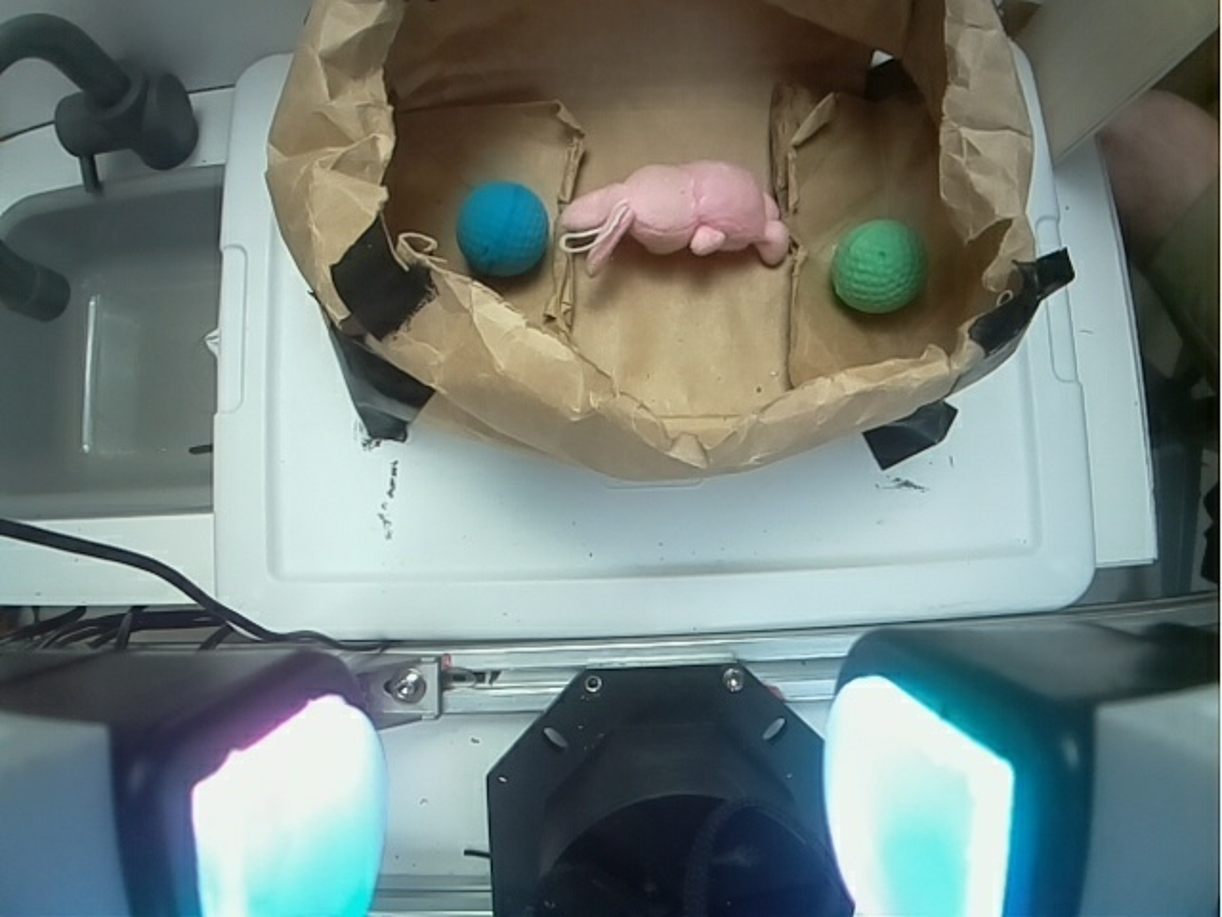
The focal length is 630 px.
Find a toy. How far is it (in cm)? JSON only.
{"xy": [688, 209], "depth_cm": 26.4}
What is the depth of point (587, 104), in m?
0.297
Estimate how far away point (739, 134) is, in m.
0.295
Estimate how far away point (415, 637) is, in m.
0.295
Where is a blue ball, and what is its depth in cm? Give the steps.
Location: (503, 226)
Opposite edges: (502, 182), (502, 277)
Size in pixels = 277 - 182 = 95 px
True size: about 4.1 cm
Depth = focal length * true size / size in pixels = 630 * 4.1 / 95 = 27.2 cm
